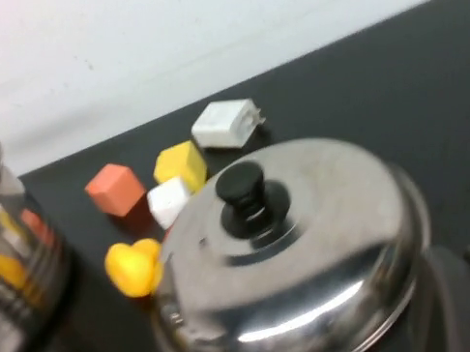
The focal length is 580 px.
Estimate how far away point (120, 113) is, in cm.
74.2
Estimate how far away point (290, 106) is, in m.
0.605
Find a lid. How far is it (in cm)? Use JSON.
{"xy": [304, 247], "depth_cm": 39.0}
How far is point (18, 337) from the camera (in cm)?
48.4
